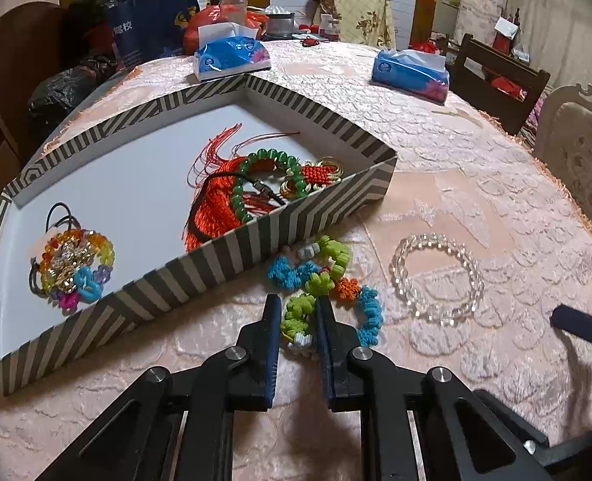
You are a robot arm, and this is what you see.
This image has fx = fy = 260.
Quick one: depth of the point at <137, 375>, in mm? 100 mm
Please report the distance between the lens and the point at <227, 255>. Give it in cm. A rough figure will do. 12 cm
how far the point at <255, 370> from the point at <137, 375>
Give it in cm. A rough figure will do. 8 cm
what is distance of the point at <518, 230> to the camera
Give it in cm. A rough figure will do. 17 cm
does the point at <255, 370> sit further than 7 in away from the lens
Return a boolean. false
